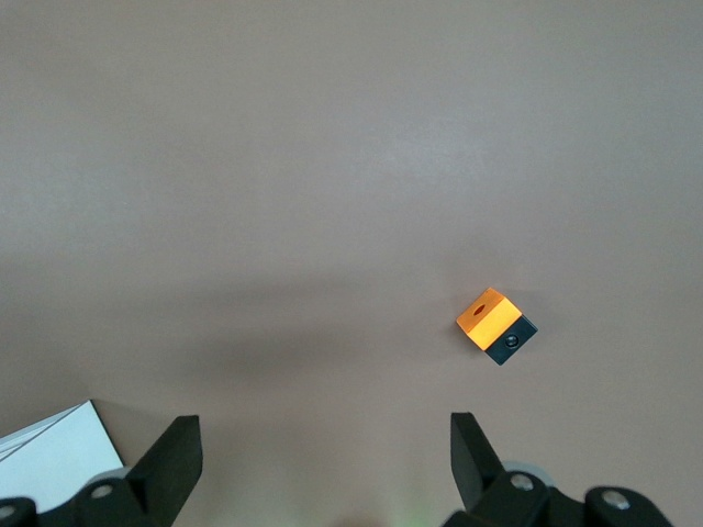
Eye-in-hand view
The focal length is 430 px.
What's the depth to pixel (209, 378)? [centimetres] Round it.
around 66 cm
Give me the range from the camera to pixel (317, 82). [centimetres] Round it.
around 59 cm
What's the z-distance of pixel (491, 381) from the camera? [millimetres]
around 648 mm
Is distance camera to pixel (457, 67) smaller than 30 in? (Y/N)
Y
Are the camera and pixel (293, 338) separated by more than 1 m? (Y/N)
N
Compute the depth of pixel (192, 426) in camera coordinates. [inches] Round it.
around 6 in
